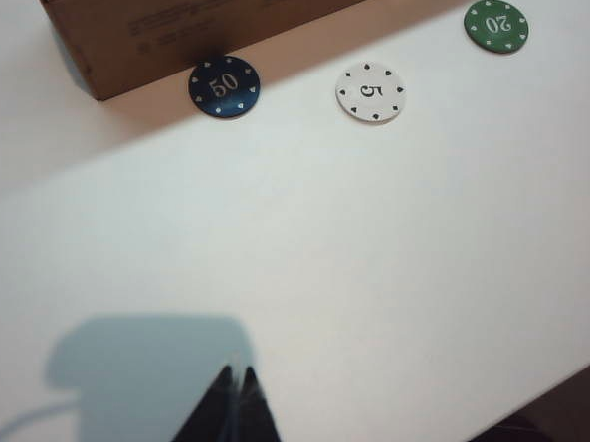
Query: Quick check: fingertips to the blue chip, along the approach axis, how far? Give it in cm. Digits only.
Result: 17.9
Query: Is the blue chip sitting left or right of the fingertips?
Result: left
Query: How far is the brown cardboard box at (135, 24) in front of your fingers, counting only the gripper's forward direction? Give it in cm. Digits only.
Result: 15.2
